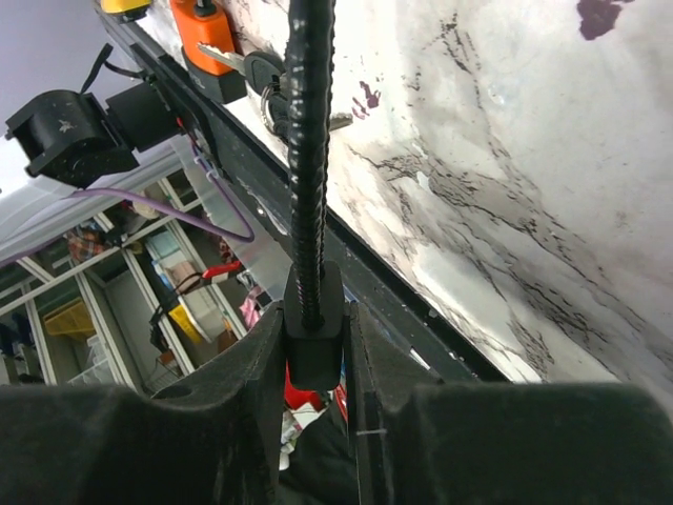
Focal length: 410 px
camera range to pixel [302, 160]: 7.6 centimeters
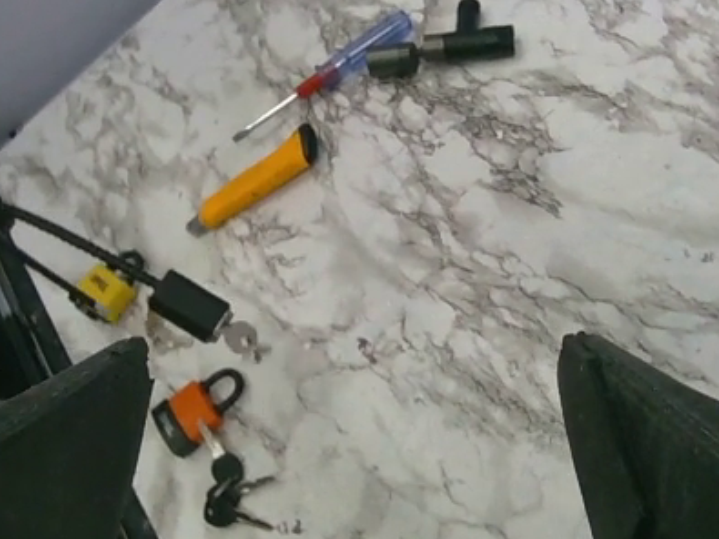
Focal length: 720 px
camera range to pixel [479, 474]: 45.8 centimeters
